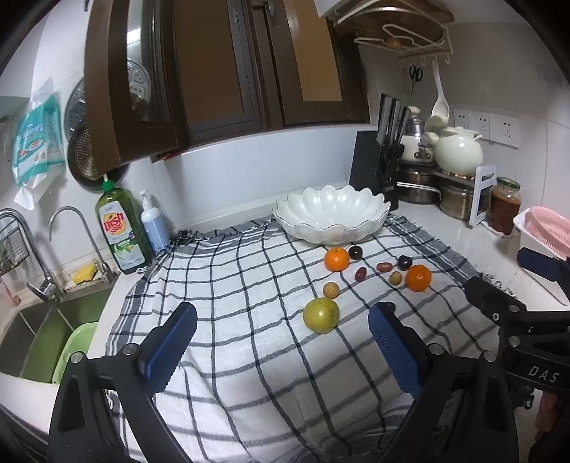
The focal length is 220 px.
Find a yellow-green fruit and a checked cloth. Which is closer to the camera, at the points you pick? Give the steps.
Yellow-green fruit: at (321, 314), depth ≈ 26.1 cm
Checked cloth: at (258, 388), depth ≈ 21.4 cm
Depths: 21.4 < 26.1
Closer: checked cloth
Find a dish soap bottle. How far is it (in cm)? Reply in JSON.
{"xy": [115, 211], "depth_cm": 41.6}
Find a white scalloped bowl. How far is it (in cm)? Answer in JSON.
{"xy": [331, 216], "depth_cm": 59.3}
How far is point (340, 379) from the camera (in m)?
0.209
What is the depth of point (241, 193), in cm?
62.7
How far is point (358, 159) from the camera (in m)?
0.580
